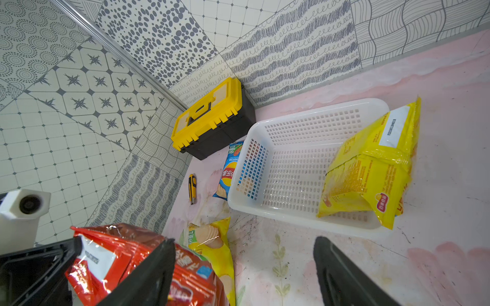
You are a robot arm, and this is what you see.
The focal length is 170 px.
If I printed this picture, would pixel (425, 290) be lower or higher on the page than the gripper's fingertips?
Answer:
In the picture, pixel (425, 290) appears lower than the gripper's fingertips.
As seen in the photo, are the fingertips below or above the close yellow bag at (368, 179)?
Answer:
In the photo, the fingertips are below the close yellow bag at (368, 179).
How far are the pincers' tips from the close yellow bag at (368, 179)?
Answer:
It's 0.215 meters.
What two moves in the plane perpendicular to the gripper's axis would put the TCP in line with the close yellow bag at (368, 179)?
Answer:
Move the gripper 0.167 meters right and 0.048 meters down.
